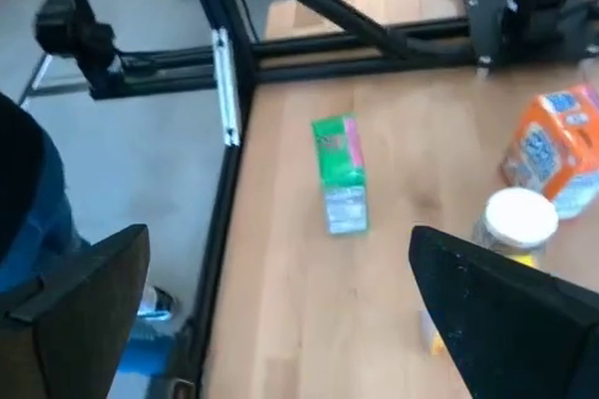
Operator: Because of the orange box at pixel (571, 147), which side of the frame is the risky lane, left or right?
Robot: right
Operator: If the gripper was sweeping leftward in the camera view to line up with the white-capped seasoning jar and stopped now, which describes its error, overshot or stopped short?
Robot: overshot
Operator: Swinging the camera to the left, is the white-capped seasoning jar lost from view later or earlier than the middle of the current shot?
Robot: earlier
